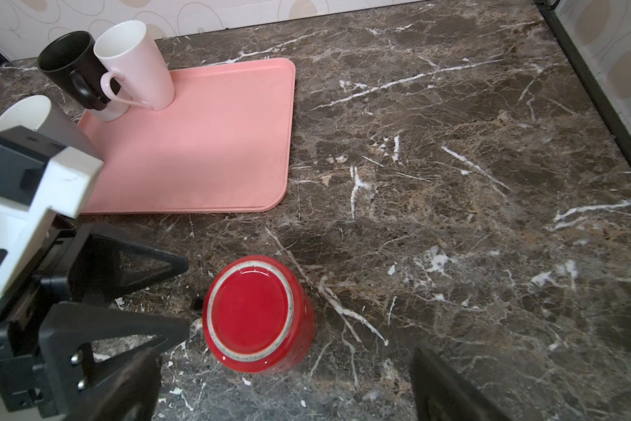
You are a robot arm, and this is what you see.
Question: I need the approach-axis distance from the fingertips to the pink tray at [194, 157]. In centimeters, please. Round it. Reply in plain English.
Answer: Counting only the direction the gripper points, the pink tray at [194, 157] is ahead of the jaw tips by 32cm.

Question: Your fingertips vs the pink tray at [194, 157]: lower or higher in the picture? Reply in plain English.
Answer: In the picture, the fingertips appear lower than the pink tray at [194, 157].

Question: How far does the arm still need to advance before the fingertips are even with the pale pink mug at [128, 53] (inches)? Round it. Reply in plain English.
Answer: The along-axis distance from the fingertips to the pale pink mug at [128, 53] works out to 14in.

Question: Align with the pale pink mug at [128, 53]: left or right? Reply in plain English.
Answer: Relative to the gripper, the pale pink mug at [128, 53] is on the left.

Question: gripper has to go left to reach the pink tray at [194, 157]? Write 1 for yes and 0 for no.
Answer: 1

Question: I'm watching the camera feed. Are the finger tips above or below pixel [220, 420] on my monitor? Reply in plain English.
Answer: In the picture, the finger tips are above pixel [220, 420].

